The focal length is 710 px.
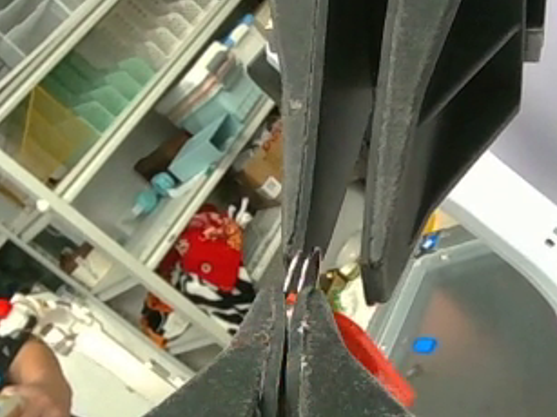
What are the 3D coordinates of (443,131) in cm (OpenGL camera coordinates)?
(4.0, 1.9, -17.2)

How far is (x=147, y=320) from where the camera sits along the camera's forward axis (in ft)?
7.892

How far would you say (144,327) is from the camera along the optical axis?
2.416 m

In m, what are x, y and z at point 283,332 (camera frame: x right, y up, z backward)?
(0.001, -0.020, -0.116)

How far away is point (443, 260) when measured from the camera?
3.461ft

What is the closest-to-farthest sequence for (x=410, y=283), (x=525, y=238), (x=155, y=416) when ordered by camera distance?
(x=155, y=416) → (x=525, y=238) → (x=410, y=283)

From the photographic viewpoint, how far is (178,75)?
94.83 inches

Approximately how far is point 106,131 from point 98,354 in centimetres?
119.4

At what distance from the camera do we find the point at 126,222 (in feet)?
8.308

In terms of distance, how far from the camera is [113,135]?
218.8 centimetres

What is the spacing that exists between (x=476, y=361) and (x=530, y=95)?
1.050ft

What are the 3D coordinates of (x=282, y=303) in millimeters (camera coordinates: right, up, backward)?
(1, -18, -133)

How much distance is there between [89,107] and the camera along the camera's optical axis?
223.6 cm

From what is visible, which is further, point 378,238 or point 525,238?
point 525,238

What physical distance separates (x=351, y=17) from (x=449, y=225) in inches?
40.90

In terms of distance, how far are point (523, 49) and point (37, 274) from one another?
99.52 inches

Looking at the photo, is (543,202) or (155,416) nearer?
(155,416)

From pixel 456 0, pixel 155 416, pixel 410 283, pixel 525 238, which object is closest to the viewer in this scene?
pixel 155 416

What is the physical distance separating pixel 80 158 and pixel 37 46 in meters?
0.376

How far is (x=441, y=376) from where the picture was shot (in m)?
0.872

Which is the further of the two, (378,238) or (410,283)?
(410,283)

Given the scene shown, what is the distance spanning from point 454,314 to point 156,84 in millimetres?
1623

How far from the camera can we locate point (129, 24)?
2523mm
